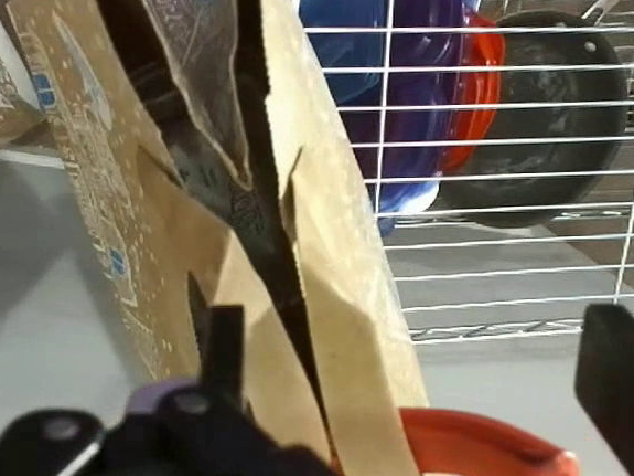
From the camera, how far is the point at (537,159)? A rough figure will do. It's roughly 95 cm from the lens.
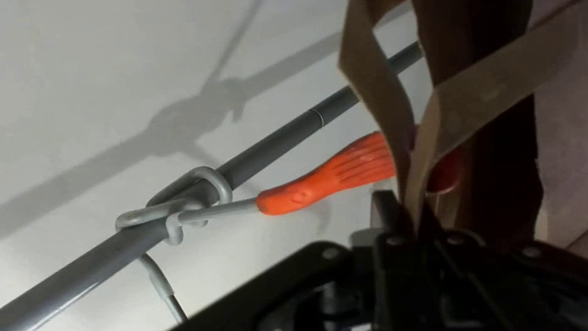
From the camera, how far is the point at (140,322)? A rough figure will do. It's roughly 61 cm from the lens.
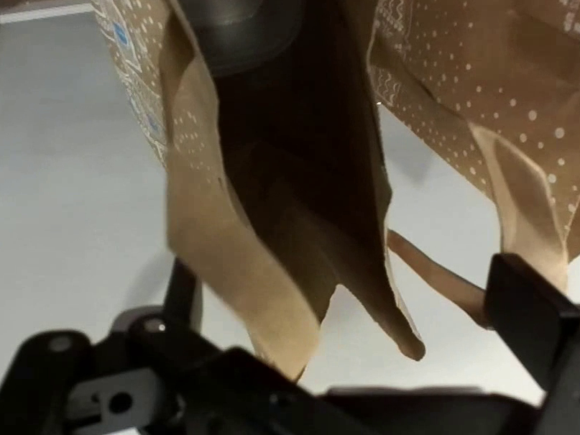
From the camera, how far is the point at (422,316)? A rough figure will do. It's roughly 63 cm from the lens.
